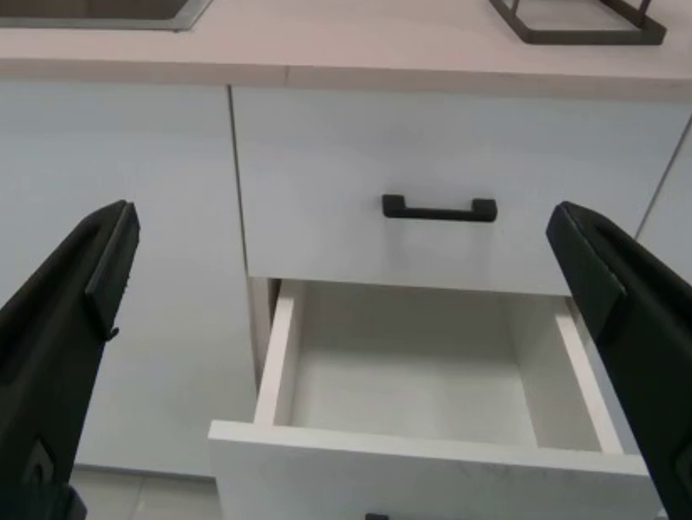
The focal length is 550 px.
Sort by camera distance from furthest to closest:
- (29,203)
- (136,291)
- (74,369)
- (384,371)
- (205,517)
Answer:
(205,517), (384,371), (136,291), (29,203), (74,369)

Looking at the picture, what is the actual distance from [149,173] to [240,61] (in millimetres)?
150

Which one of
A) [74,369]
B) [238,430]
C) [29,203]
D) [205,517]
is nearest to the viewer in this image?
[74,369]

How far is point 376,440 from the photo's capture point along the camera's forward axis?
1.486 feet

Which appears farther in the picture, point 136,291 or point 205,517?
point 205,517

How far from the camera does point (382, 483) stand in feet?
1.545

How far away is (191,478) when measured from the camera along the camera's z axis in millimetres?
921

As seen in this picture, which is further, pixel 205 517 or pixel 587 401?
pixel 205 517

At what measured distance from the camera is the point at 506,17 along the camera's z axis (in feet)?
1.708

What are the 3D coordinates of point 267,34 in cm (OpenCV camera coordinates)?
(-7.0, -19.8, 48.4)

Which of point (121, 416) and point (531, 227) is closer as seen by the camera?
point (531, 227)

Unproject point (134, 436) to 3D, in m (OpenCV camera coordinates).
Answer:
(-0.305, 0.255, 0.780)

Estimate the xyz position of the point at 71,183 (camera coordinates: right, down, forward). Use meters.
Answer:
(-0.267, -0.074, 0.520)

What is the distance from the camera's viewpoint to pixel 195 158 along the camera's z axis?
1.639 ft

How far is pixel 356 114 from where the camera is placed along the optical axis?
47.0 cm

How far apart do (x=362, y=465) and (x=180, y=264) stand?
279mm

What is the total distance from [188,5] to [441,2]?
0.261m

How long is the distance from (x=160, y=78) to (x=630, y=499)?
50.9cm

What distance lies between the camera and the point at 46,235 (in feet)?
1.843

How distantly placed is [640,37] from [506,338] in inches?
16.27

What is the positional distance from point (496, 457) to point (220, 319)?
1.081 ft

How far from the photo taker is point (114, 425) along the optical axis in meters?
0.765

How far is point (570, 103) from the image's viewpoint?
46.1 cm
